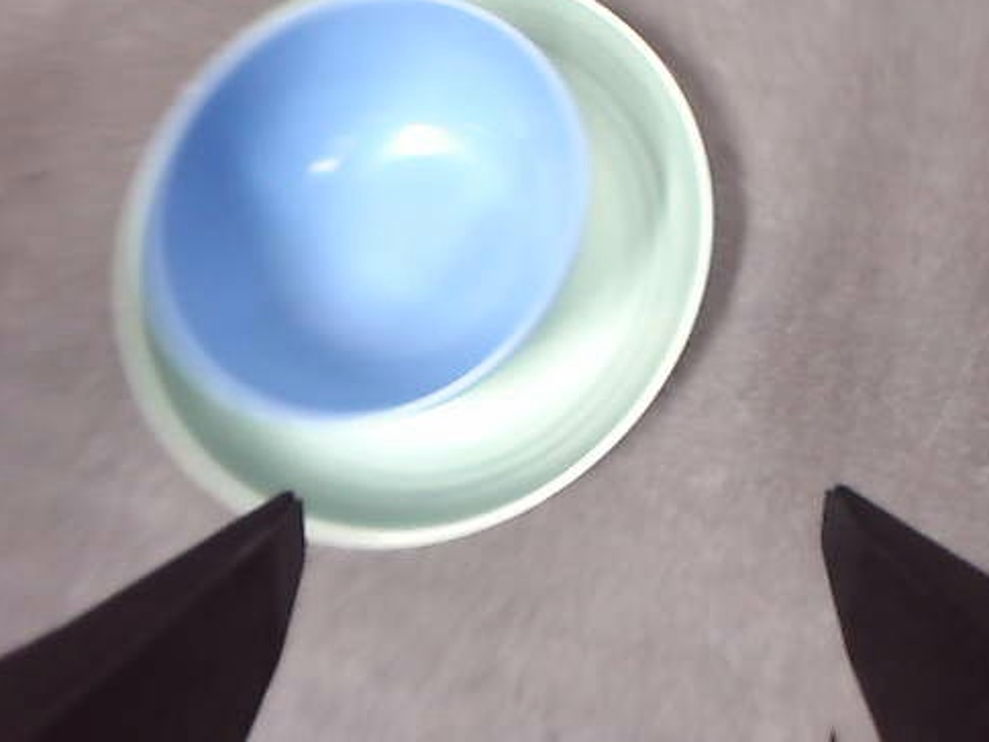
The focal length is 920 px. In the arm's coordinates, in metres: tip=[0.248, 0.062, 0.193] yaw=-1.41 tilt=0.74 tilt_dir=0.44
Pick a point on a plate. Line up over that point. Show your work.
Plate: at (608, 343)
Spot straight below the gripper: (698, 575)
Error right in the image ≈ -0.025 m
Error up in the image ≈ 0.073 m
Image right, in the arm's axes = (cos(yaw), sin(yaw)) = (cos(-1.41), sin(-1.41)) = (0.160, -0.987)
Image up, in the arm's axes = (-sin(yaw), cos(yaw)) = (0.987, 0.160)
Move = error right * image right + error up * image up = -0.025 * (0.160, -0.987) + 0.073 * (0.987, 0.160) = (0.068, 0.036) m
New position = tip + move = (0.248, 0.062) + (0.068, 0.036) = (0.316, 0.098) m
Distance to move = sqrt(0.068^2 + 0.036^2) = 0.077 m
Lined up before the move (within 0.02 m)? 0.077 >= 0.02, so no
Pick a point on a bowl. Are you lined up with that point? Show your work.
Bowl: at (368, 192)
Spot straight below the gripper: (698, 575)
Error right in the image ≈ -0.112 m
Error up in the image ≈ 0.133 m
Image right, in the arm's axes = (cos(yaw), sin(yaw)) = (cos(-1.41), sin(-1.41)) = (0.160, -0.987)
Image up, in the arm's axes = (-sin(yaw), cos(yaw)) = (0.987, 0.160)
Move = error right * image right + error up * image up = -0.112 * (0.160, -0.987) + 0.133 * (0.987, 0.160) = (0.113, 0.132) m
New position = tip + move = (0.248, 0.062) + (0.113, 0.132) = (0.361, 0.194) m
Distance to move = sqrt(0.113^2 + 0.132^2) = 0.174 m
Lined up (within 0.02 m)? 0.174 >= 0.02, so no
